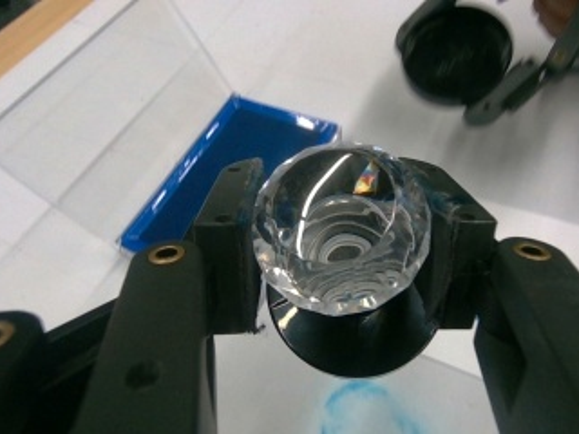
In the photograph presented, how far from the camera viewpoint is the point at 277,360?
0.203 meters

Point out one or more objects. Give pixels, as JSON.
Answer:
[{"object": "stamp", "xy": [341, 237]}]

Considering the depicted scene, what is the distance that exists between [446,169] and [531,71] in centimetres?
8.4

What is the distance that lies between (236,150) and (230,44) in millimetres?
139

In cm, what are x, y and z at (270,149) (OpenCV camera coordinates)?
(-1.2, -4.5, 26.0)

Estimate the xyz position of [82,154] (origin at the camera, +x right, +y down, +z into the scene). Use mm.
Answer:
(-116, -35, 226)

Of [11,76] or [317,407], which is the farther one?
[11,76]

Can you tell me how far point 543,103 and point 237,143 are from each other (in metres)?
0.220

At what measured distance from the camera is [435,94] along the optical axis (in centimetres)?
19.4

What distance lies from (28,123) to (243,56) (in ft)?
0.617

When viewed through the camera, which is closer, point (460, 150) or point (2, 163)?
point (2, 163)

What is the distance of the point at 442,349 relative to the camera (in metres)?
0.195

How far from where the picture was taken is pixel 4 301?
24.1 centimetres

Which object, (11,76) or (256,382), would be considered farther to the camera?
(11,76)

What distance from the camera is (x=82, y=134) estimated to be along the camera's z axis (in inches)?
8.80

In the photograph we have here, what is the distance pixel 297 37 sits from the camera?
34.3 centimetres

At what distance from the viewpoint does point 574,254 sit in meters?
0.212

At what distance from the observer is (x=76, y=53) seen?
209mm
